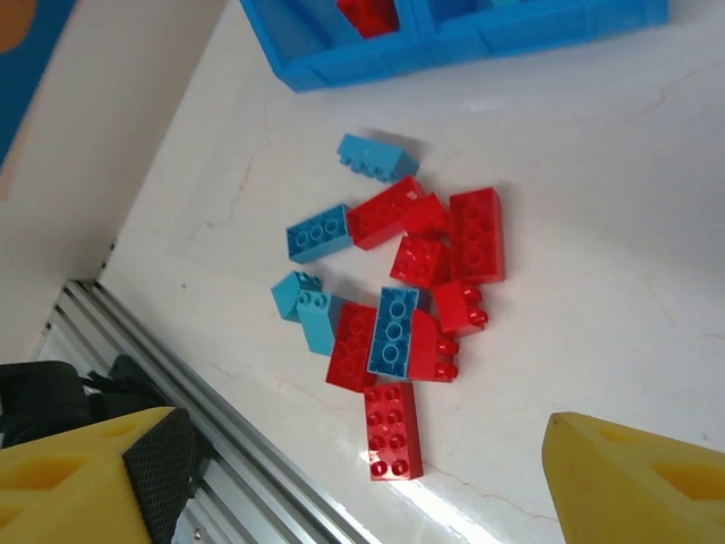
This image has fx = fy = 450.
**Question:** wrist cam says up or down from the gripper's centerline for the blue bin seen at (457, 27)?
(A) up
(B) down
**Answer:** A

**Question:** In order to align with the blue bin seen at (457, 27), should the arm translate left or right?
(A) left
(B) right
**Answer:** B

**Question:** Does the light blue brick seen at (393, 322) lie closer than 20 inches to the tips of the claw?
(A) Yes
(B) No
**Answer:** A

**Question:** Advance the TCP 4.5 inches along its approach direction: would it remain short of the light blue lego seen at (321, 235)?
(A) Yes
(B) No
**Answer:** A

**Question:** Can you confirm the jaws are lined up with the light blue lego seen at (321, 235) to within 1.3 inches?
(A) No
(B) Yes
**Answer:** A

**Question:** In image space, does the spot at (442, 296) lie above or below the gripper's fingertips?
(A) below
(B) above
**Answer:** B

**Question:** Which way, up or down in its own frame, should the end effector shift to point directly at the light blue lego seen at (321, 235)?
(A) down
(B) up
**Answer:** A

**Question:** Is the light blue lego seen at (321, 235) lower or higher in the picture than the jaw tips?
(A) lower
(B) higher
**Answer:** B

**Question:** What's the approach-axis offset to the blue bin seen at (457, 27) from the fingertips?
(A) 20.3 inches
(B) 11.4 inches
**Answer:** B

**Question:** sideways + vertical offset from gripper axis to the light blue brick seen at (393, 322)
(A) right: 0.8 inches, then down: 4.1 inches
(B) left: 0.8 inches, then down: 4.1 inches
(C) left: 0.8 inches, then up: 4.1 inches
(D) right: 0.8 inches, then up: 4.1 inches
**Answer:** A

